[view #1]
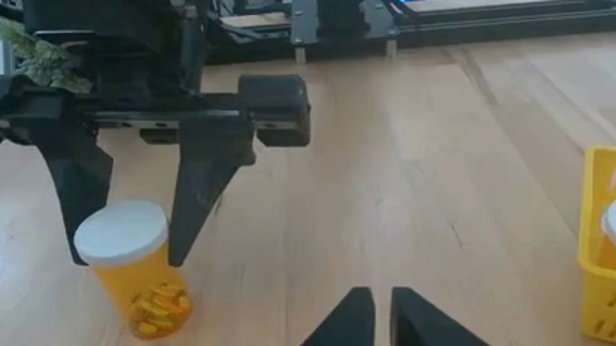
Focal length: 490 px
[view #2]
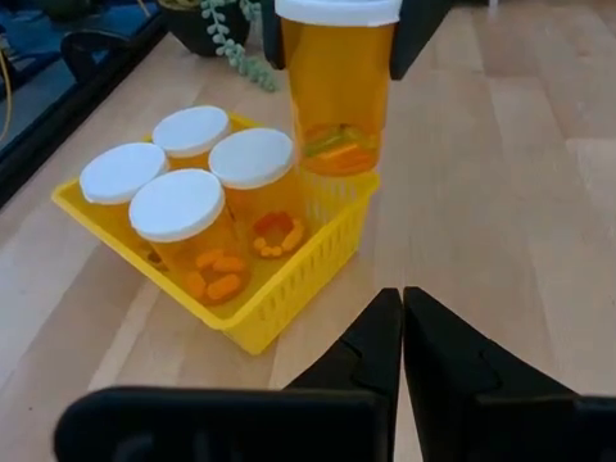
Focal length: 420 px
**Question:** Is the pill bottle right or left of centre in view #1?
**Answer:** Left.

